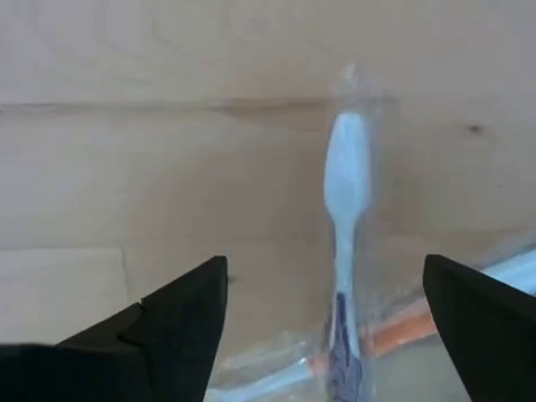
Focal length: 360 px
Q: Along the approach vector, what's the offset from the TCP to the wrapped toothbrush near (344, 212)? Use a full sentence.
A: Looking down the gripper's axis, the fingertips are behind the wrapped toothbrush near (344, 212) by 0.6 inches.
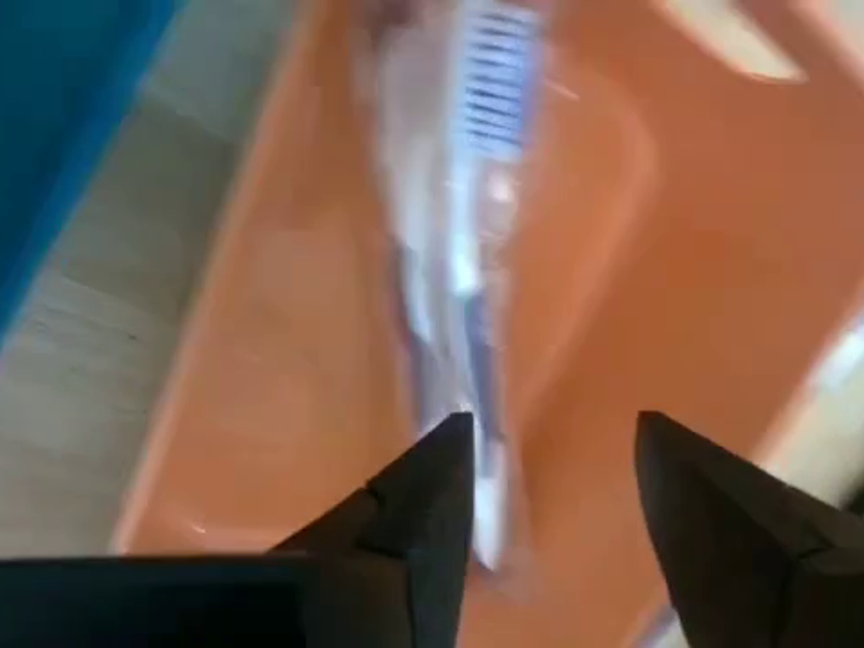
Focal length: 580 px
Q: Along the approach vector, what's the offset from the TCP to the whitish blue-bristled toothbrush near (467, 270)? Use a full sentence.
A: Looking down the gripper's axis, the fingertips are behind the whitish blue-bristled toothbrush near (467, 270) by 1.3 inches.
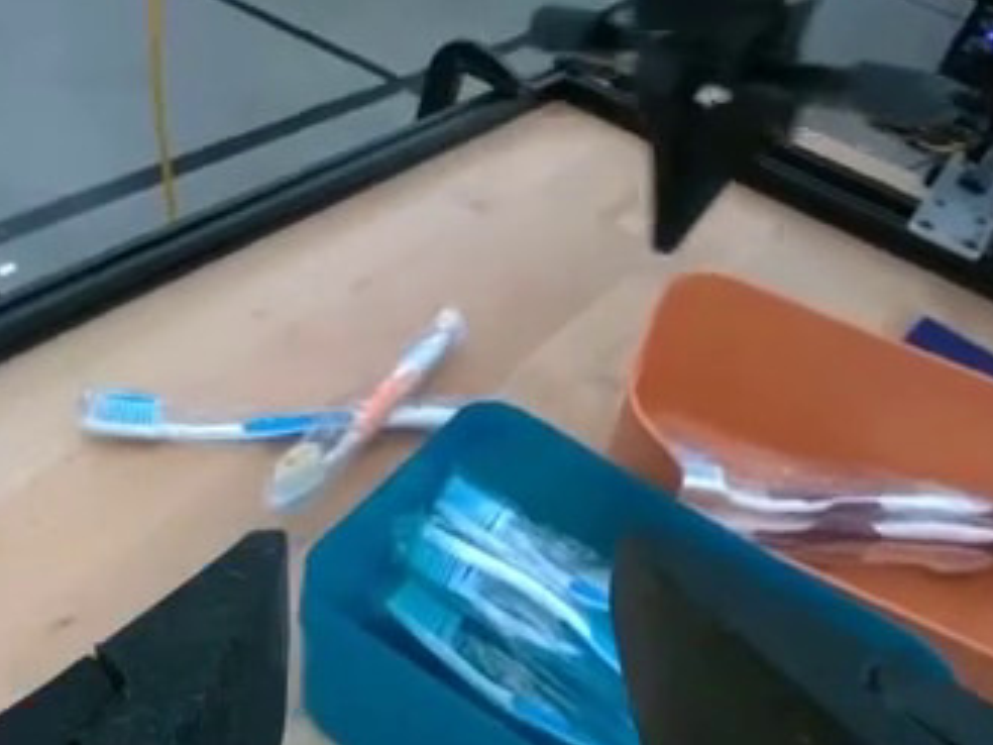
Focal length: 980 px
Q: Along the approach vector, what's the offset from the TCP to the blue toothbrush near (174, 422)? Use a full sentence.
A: Looking down the gripper's axis, the fingertips are behind the blue toothbrush near (174, 422) by 11.5 inches.
